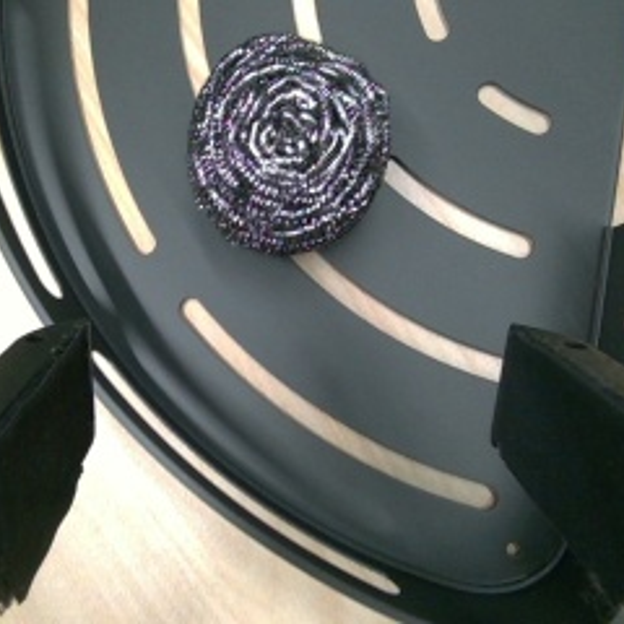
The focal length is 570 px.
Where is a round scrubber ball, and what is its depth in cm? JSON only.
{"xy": [287, 144], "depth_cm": 15.5}
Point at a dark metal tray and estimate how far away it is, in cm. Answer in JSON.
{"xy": [523, 53], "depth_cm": 18.5}
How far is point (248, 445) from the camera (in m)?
0.188
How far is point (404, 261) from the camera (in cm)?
18.6
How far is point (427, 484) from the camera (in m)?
0.183
